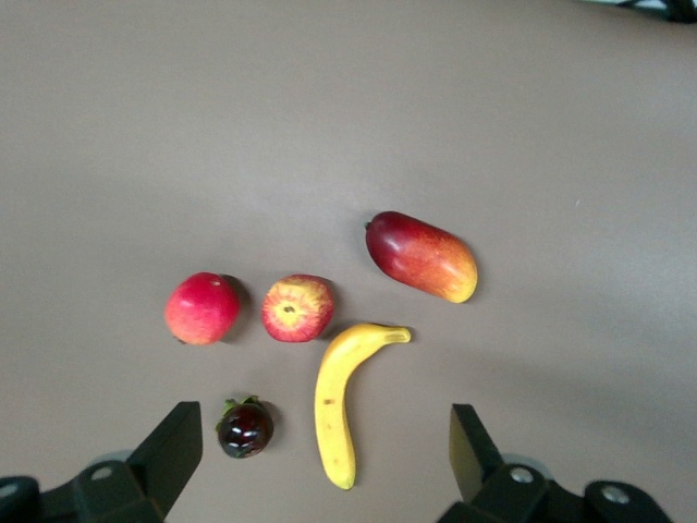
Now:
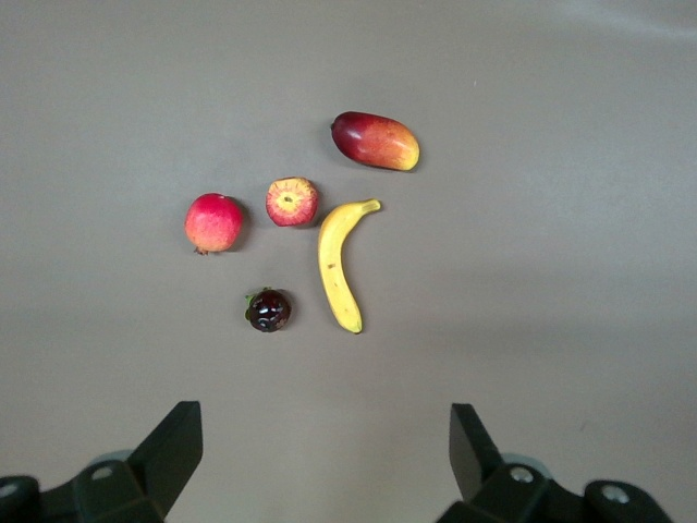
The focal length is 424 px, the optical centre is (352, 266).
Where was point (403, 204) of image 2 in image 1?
[443, 340]
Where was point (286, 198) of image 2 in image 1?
[287, 309]
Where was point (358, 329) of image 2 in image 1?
[348, 486]
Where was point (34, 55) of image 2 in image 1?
[69, 77]
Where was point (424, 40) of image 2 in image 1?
[517, 134]
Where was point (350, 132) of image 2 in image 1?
[387, 240]
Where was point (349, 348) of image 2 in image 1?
[334, 499]
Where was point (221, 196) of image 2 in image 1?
[217, 281]
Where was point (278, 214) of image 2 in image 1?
[273, 324]
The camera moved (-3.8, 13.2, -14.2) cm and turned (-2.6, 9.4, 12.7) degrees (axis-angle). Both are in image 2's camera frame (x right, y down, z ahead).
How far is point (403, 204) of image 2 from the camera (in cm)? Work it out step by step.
In image 1: (443, 340)
Lens distortion: small
Corrected for the turn = (443, 340) rotated by (2.6, -9.4, -12.7) degrees = (384, 305)
Shift in y = 305 - 204 = 101 px
Pixels from centre = 305 - 266 = 39 px
Depth = (focal length * move down - pixels from centre * move ahead) / shift = (424 * 13.2 - 39 * (-14.2)) / 101 = (5596.8 - (-553.8)) / 101 = 6150.6 / 101 = 60.9 cm
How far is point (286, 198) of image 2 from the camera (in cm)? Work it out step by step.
In image 1: (287, 309)
Lens distortion: small
Corrected for the turn = (287, 309) rotated by (2.6, -9.4, -12.7) degrees = (224, 313)
Shift in y = 313 - 198 = 115 px
Pixels from centre = 313 - 266 = 47 px
Depth = (focal length * move down - pixels from centre * move ahead) / shift = (424 * 13.2 - 47 * (-14.2)) / 115 = (5596.8 - (-667.4)) / 115 = 6264.2 / 115 = 54.5 cm
